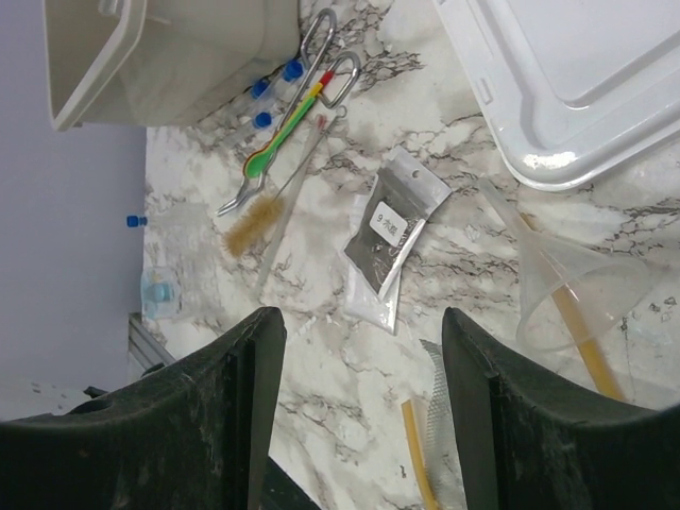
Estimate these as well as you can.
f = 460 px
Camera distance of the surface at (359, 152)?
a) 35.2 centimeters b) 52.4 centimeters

a) 35.2 centimeters

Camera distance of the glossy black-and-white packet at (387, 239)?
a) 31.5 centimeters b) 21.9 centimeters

a) 31.5 centimeters

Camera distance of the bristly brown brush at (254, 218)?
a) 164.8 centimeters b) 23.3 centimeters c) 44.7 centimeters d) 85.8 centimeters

c) 44.7 centimeters

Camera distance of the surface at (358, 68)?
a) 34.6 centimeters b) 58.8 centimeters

a) 34.6 centimeters

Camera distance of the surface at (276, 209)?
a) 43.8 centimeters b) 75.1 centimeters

a) 43.8 centimeters

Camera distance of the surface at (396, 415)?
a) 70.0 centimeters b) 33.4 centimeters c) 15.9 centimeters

b) 33.4 centimeters

